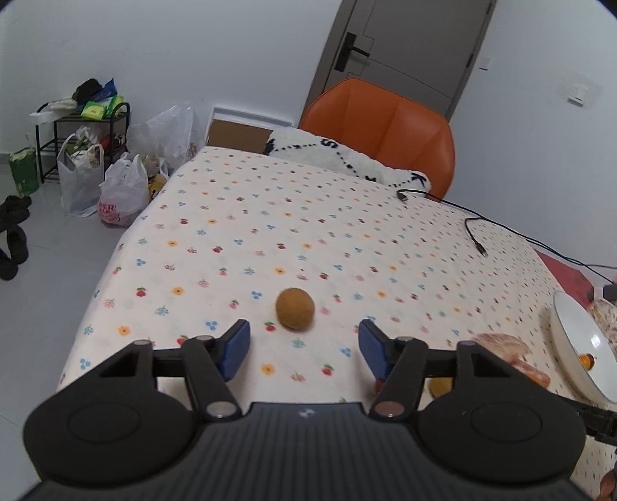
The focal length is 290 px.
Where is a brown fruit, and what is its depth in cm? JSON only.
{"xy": [295, 308], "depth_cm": 17.8}
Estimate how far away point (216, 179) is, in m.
0.309
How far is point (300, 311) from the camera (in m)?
0.178
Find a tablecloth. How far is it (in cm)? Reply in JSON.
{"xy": [309, 216], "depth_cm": 30.5}
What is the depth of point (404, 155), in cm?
81.1
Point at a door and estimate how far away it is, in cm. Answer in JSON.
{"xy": [409, 50], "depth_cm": 122.4}
